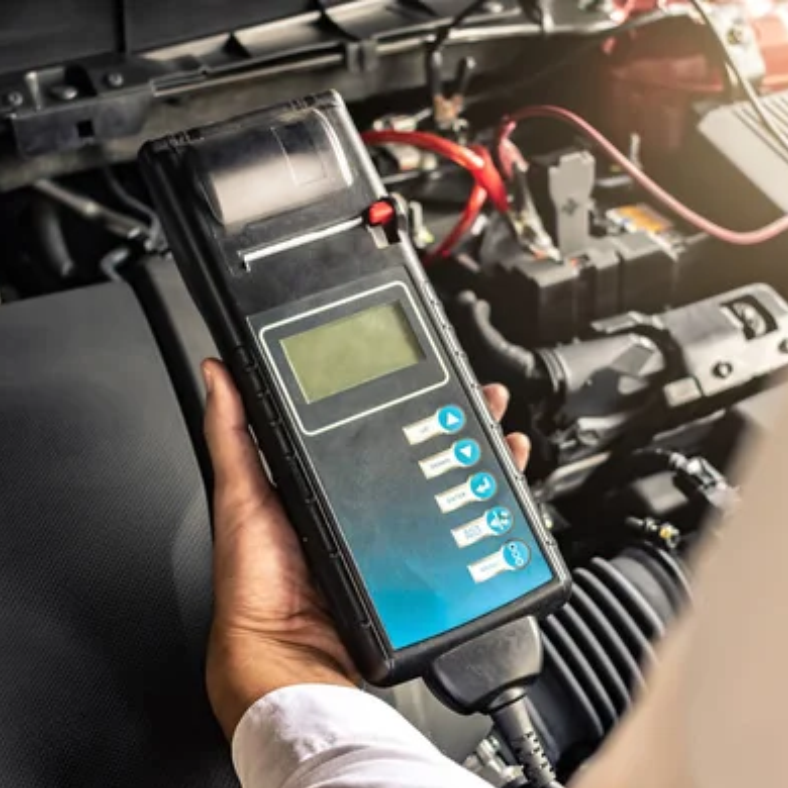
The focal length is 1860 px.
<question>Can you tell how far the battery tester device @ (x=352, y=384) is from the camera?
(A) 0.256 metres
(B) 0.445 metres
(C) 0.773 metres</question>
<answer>(C)</answer>
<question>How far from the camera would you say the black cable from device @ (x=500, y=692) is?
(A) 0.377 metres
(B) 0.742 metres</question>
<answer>(B)</answer>
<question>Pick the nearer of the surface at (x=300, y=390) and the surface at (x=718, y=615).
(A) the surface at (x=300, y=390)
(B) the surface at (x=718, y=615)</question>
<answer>(B)</answer>
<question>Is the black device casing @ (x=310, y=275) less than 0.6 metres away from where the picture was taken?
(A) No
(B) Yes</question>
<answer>(A)</answer>
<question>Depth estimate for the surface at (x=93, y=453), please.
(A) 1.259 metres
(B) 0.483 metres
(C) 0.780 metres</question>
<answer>(C)</answer>
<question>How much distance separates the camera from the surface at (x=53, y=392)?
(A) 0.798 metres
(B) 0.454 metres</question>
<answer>(A)</answer>
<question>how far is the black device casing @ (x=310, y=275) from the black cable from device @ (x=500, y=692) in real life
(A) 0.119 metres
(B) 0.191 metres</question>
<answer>(B)</answer>
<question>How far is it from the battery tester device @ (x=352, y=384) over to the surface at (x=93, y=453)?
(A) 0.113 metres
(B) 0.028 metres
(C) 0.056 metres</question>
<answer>(A)</answer>
